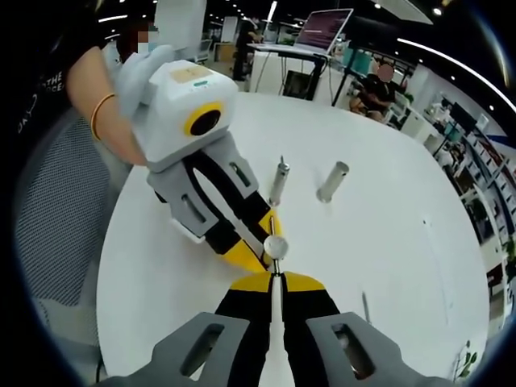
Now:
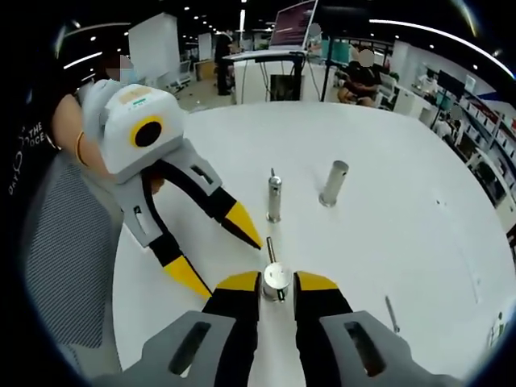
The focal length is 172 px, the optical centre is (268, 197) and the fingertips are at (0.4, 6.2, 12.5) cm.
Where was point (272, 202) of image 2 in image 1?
[275, 187]
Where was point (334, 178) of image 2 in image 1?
[334, 176]
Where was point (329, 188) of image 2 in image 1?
[327, 185]
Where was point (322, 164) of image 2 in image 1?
[324, 164]
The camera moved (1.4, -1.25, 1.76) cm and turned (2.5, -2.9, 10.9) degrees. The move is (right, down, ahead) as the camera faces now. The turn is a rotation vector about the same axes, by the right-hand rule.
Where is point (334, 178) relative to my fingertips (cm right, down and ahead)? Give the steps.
Same point in image 1: (334, 176)
Lens distortion: small
Without the rotation = (334, 176) rotated by (-2.5, 2.9, -10.9) degrees = (339, 170)
Parallax in y = 170 - 178 = -8 px, too small to triangulate
Depth ≈ 19.0 cm
Right of the camera ≈ 7.7 cm
Down from the camera ≈ -2.2 cm
From the fingertips = (right, down, depth) - fingertips = (7.7, -2.2, 19.0) - (0.4, 6.2, 12.5) = (7.3, -8.4, 6.5) cm
Between the fingers? no
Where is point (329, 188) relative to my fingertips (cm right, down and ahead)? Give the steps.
Same point in image 1: (327, 185)
Lens distortion: small
Without the rotation = (327, 185) rotated by (-2.5, 2.9, -10.9) degrees = (334, 180)
Parallax in y = 180 - 188 = -8 px, too small to triangulate
Depth ≈ 20.4 cm
Right of the camera ≈ 7.6 cm
Down from the camera ≈ -1.1 cm
From the fingertips = (right, down, depth) - fingertips = (7.6, -1.1, 20.4) - (0.4, 6.2, 12.5) = (7.2, -7.3, 7.9) cm
Between the fingers? no
